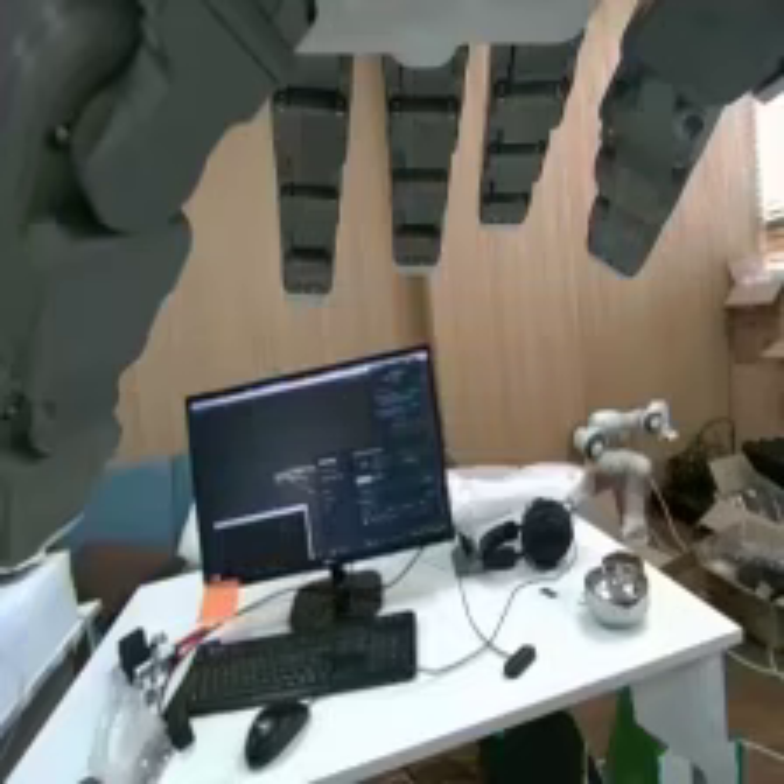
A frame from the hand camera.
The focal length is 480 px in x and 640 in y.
Input: Which is the smaller object in reality, the round silver metal vessel at pixel (617, 593) or the black-framed monitor at pixel (320, 463)?
Output: round silver metal vessel
Input: Tell me the move, in the camera's own directions (left/right, up/down, forward/back), that brings the round silver metal vessel at pixel (617, 593) to where the black keyboard at pixel (302, 663) is. [inches] Use signs: + is right and down and forward.
Output: (-21.9, +4.0, +0.9)
Input: Does the black-framed monitor at pixel (320, 463) appear to the left or to the right of the round silver metal vessel at pixel (617, 593) in the frame?
Output: left
Input: Seen from the wrist camera, is moving the round silver metal vessel at pixel (617, 593) toward the black mouse at pixel (274, 733) a move to the right or to the left?
Output: left
Input: Taking the black-framed monitor at pixel (320, 463) as the reference, is the black mouse at pixel (274, 733) closer or farther from the camera's point of view?
Output: closer
